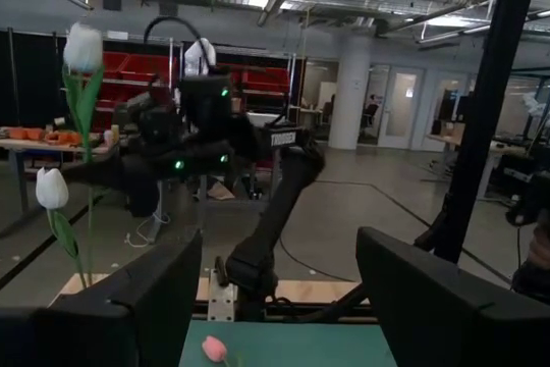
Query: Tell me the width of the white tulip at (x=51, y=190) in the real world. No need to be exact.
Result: Approx. 3 centimeters.
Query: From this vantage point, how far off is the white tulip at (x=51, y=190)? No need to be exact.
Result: Approx. 36 centimeters.
